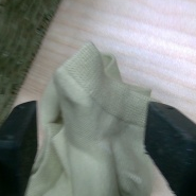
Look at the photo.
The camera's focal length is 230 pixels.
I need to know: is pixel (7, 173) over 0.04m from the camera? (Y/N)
Y
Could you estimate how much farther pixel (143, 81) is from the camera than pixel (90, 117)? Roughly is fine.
0.03m
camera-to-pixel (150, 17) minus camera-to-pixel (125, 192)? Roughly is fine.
0.03m
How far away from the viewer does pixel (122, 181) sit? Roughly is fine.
0.13m
